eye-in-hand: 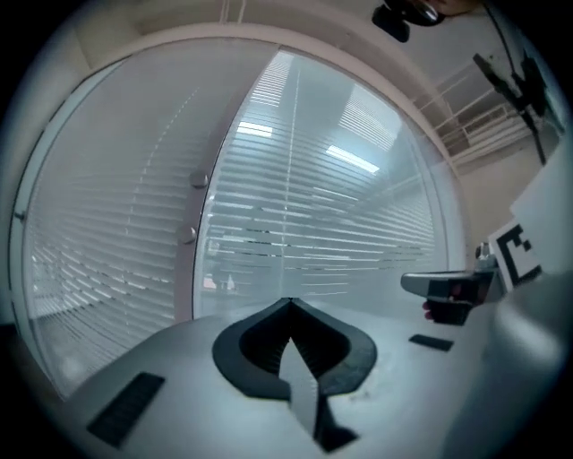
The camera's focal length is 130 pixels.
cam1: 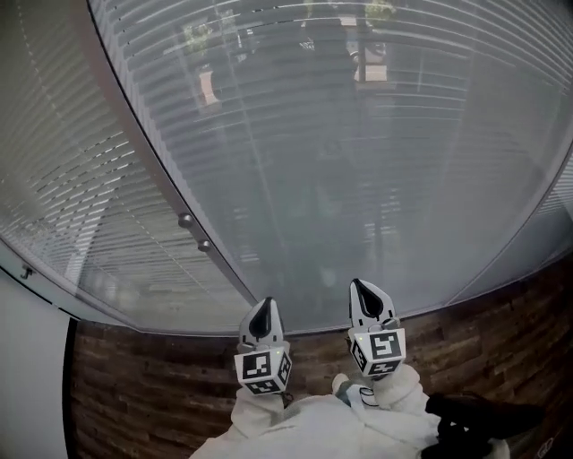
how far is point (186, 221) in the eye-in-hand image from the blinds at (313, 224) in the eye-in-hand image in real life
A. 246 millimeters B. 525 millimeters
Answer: A
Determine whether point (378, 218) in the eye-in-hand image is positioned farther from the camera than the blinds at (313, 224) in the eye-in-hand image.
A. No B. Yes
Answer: B
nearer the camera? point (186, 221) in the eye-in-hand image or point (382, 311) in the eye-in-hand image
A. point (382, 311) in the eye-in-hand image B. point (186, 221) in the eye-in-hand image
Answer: B
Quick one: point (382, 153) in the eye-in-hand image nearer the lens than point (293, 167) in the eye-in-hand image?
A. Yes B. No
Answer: B
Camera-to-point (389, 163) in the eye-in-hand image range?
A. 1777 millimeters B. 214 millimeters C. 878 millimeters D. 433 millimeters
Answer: D
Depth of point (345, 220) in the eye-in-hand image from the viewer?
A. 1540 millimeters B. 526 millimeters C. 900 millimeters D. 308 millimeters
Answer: D
